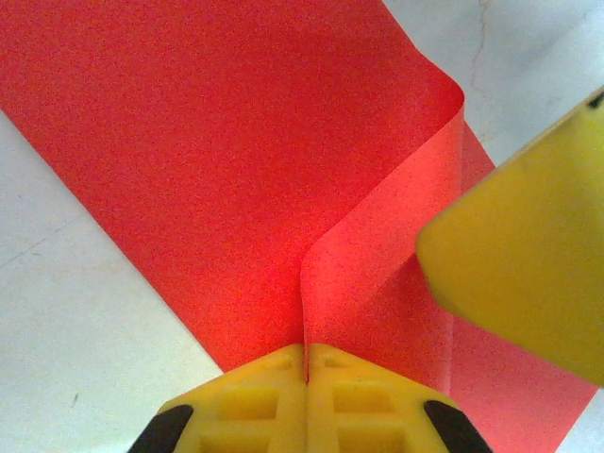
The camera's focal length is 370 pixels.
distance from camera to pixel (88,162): 9 centimeters
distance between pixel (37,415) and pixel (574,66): 18 centimeters
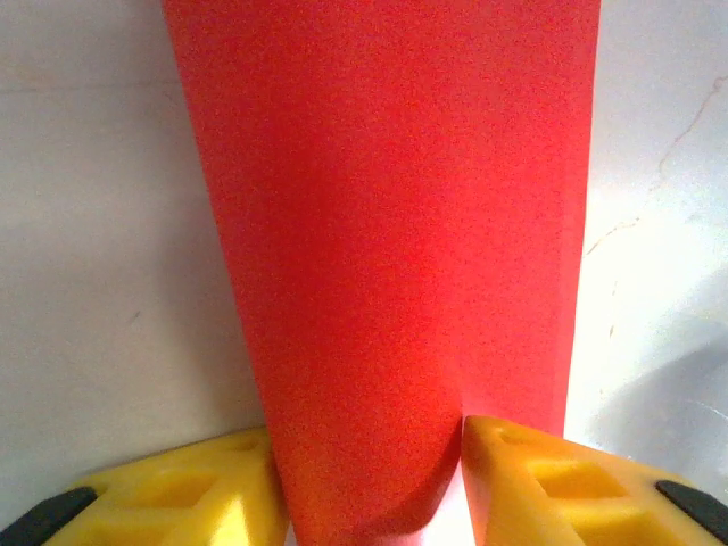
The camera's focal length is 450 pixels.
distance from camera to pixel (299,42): 6 centimeters
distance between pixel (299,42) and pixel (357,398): 6 centimeters
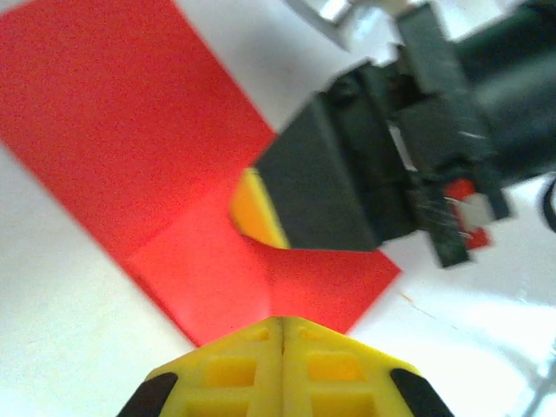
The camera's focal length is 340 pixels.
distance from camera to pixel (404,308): 20 centimeters
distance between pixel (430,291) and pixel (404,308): 2 centimeters
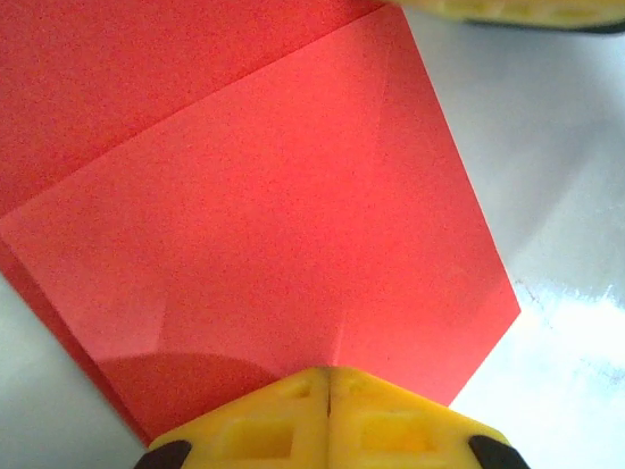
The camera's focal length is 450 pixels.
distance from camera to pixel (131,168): 7 centimeters
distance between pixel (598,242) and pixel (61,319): 18 centimeters
